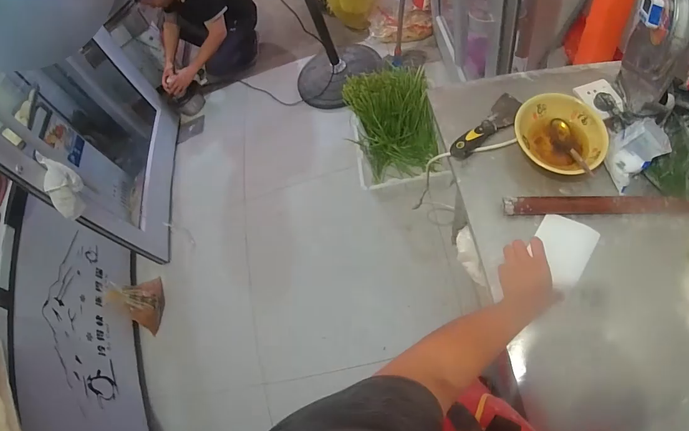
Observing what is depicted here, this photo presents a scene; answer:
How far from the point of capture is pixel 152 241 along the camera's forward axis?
1599 mm

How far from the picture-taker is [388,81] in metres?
1.438

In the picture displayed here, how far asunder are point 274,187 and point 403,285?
762mm

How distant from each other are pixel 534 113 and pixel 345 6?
1.651 meters

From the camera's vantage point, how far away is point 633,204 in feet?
1.721

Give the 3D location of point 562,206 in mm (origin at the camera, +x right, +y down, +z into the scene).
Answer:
(358, -20, 562)

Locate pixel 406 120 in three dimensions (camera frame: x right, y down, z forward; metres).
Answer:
(0.243, -0.392, 1.537)

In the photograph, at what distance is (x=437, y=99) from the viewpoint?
0.753 m

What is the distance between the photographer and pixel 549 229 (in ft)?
1.867

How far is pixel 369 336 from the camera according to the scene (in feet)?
4.538

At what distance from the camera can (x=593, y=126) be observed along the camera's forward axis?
0.579 m

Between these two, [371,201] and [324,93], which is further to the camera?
[324,93]

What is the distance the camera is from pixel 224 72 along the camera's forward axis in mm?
1999

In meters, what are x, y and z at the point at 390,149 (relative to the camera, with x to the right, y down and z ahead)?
(0.184, -0.274, 1.559)

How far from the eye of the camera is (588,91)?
595mm

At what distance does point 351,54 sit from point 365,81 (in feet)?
1.826

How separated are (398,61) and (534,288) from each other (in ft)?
4.471

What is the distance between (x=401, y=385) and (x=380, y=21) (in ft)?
6.570

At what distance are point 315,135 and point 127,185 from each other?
1.002 metres

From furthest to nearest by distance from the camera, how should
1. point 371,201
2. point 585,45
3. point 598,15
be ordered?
point 371,201 > point 585,45 > point 598,15

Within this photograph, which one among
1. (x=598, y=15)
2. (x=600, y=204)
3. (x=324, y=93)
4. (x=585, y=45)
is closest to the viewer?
(x=600, y=204)
